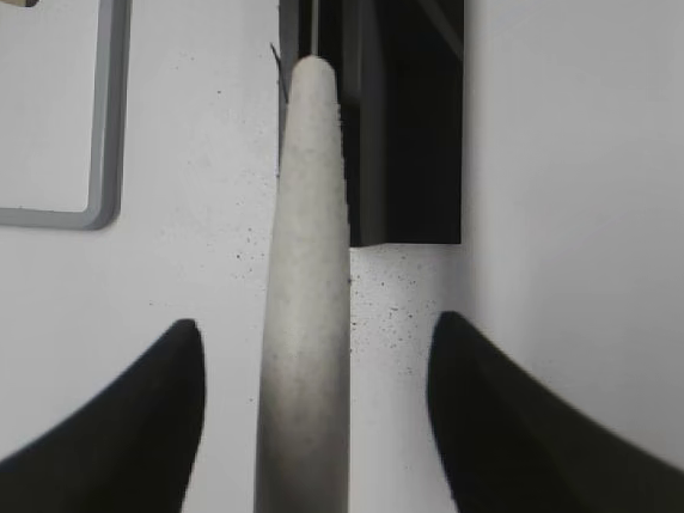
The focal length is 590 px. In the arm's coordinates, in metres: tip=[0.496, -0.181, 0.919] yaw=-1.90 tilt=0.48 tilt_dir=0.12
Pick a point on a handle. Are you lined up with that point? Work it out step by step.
Handle: at (307, 275)
Going straight down, the gripper lands at: (318, 362)
Gap right in the picture ≈ 0.000 m
Gap up in the picture ≈ 0.019 m
Picture right, in the arm's axes = (cos(yaw), sin(yaw)) = (cos(-1.90), sin(-1.90)) = (-0.323, -0.946)
Picture up, in the arm's axes = (-sin(yaw), cos(yaw)) = (0.946, -0.323)
Move = gap right · picture right + gap up · picture up = 0.000 · (-0.323, -0.946) + 0.019 · (0.946, -0.323) = (0.018, -0.006) m
New position = tip + move = (0.496, -0.181) + (0.018, -0.006) = (0.514, -0.187) m
Length of the move = √(0.018² + (-0.006)²) = 0.019 m
Lined up (within 0.02 m)? 0.019 < 0.02, so yes
